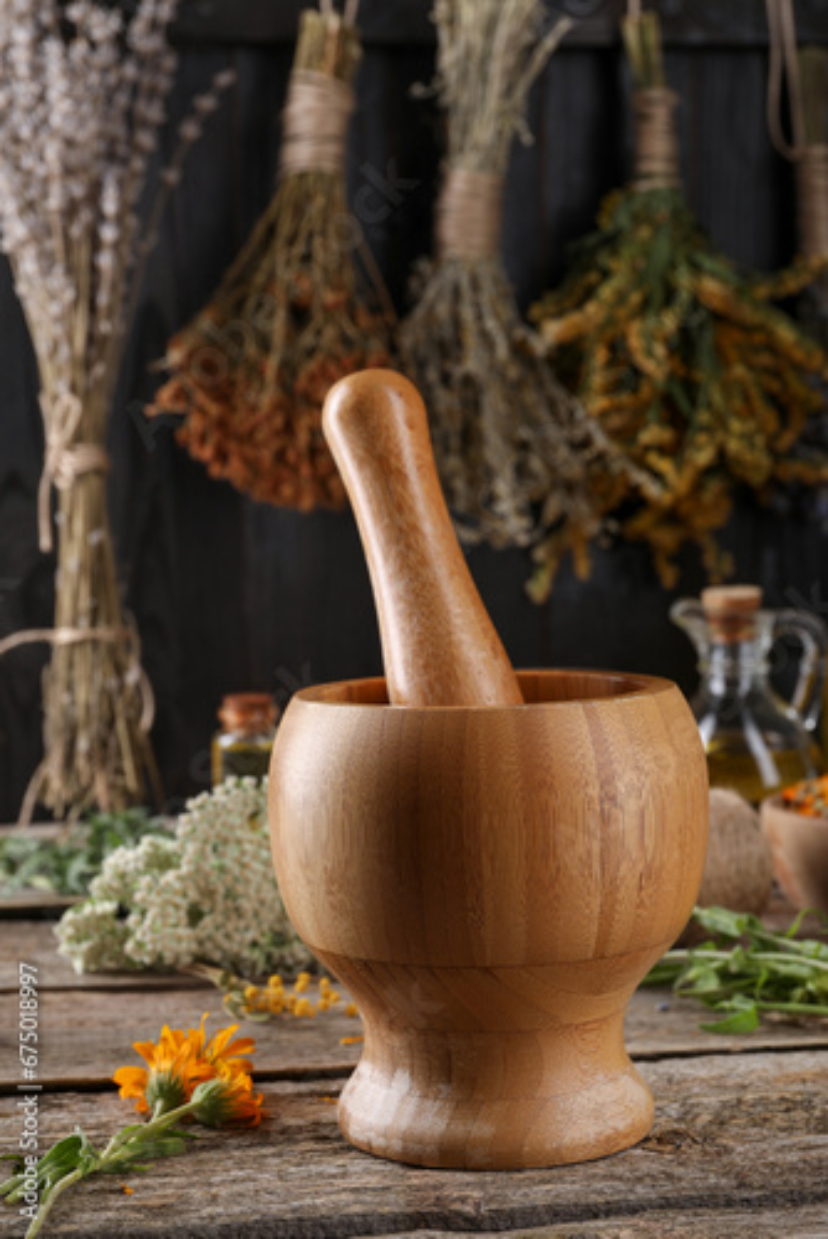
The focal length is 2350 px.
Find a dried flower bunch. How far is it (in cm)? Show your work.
Position in the image: (189, 895)
Edge pixels: (60, 952), (271, 861)
Span in pixels = √((271 - 60)² + (952 - 861)²) = 230 px
Real span ≈ 7.8 cm
Depth = focal length × real span / span in pixels = 2350 × 7.8 / 230 = 79.7 cm
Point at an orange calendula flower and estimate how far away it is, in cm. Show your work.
Position in the image: (164, 1071)
Edge pixels: (122, 1096), (197, 1037)
Span in pixels = √((197 - 122)² + (1096 - 1037)²) = 95 px
Real span ≈ 2.6 cm
Depth = focal length × real span / span in pixels = 2350 × 2.6 / 95 = 64.3 cm
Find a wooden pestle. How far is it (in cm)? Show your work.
Position in the image: (412, 551)
Edge pixels: (358, 375), (462, 704)
Span in pixels = √((462 - 358)² + (704 - 375)²) = 345 px
Real span ≈ 9.8 cm
Depth = focal length × real span / span in pixels = 2350 × 9.8 / 345 = 66.8 cm
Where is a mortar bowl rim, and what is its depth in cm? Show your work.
Position in the image: (526, 682)
Edge pixels: (293, 697), (675, 687)
Span in pixels = √((675 - 293)² + (697 - 687)²) = 382 px
Real span ≈ 10.8 cm
Depth = focal length × real span / span in pixels = 2350 × 10.8 / 382 = 66.4 cm
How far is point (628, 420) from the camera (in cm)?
119.4
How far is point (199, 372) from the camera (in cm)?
114.1
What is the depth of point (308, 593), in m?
1.258
